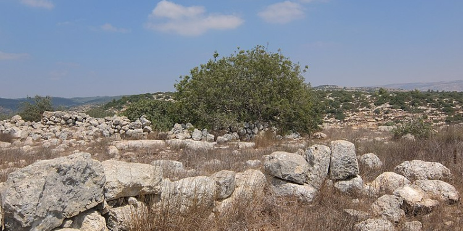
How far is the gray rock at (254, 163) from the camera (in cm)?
652.7
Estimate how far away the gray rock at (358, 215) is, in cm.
393.8
